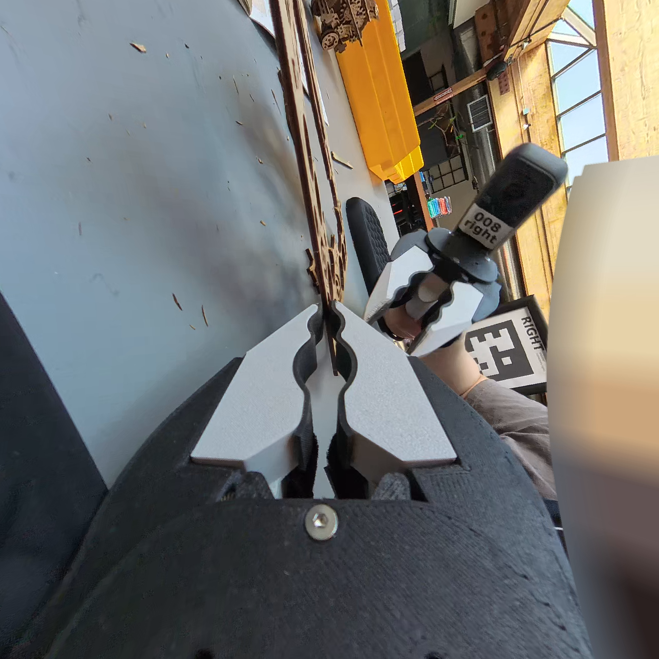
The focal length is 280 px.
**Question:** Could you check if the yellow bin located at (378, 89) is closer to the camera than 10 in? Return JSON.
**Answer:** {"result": false}

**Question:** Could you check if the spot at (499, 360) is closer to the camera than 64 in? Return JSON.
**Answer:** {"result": true}

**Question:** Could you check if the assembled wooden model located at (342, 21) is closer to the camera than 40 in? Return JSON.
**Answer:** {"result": true}

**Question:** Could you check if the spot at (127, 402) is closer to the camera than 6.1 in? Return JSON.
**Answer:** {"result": true}

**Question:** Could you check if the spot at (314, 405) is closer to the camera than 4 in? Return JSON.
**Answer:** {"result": false}

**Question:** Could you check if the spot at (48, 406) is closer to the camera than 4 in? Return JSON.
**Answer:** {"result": true}

